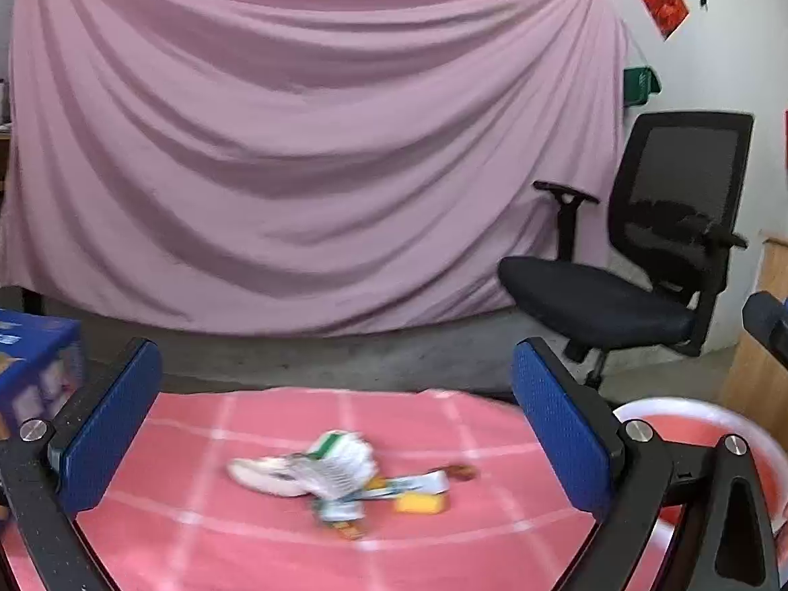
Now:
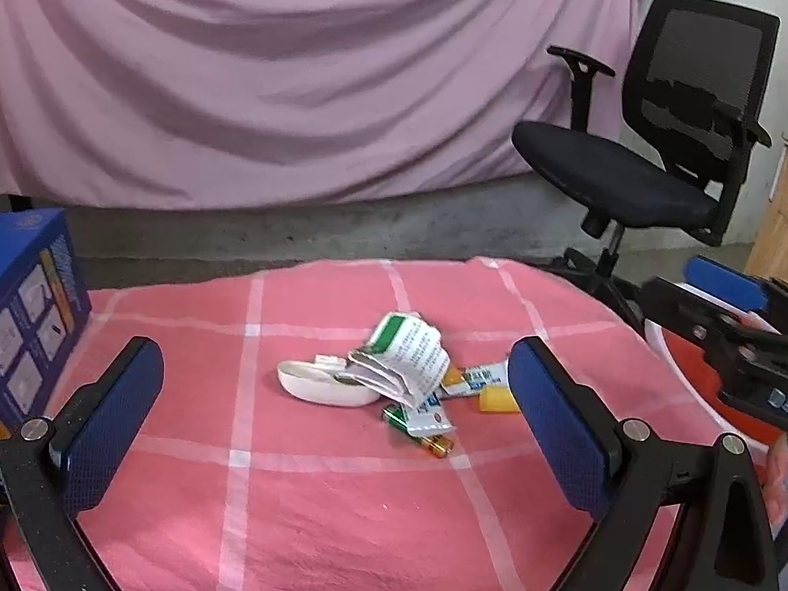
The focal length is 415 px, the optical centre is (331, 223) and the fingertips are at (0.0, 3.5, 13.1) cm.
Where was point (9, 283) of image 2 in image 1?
[36, 368]
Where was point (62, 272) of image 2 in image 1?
[74, 368]
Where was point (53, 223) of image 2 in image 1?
[72, 330]
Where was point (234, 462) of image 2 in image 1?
[184, 519]
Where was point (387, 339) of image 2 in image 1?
[325, 450]
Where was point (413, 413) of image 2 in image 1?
[332, 505]
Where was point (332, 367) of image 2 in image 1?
[275, 465]
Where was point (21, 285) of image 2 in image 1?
[44, 371]
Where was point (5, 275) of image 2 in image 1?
[34, 362]
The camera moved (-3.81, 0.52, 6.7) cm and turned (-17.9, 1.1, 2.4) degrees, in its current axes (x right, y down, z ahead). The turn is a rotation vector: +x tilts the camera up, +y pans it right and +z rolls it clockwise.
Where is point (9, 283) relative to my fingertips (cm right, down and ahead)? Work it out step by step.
In image 1: (36, 368)
Lens distortion: too large to triangulate
Depth ~ 14.2 cm
Right of the camera ~ -14.3 cm
Down from the camera ~ 2.7 cm
From the fingertips = (right, down, depth) - fingertips = (-14.3, 2.7, 14.2) - (0.0, 3.5, 13.1) = (-14.3, -0.8, 1.1) cm
Between the fingers? no
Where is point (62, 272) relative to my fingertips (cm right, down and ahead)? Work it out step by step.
In image 1: (74, 368)
Lens distortion: too large to triangulate
Depth ~ 19.6 cm
Right of the camera ~ -15.1 cm
Down from the camera ~ 2.7 cm
From the fingertips = (right, down, depth) - fingertips = (-15.1, 2.7, 19.6) - (0.0, 3.5, 13.1) = (-15.1, -0.8, 6.5) cm
Between the fingers? no
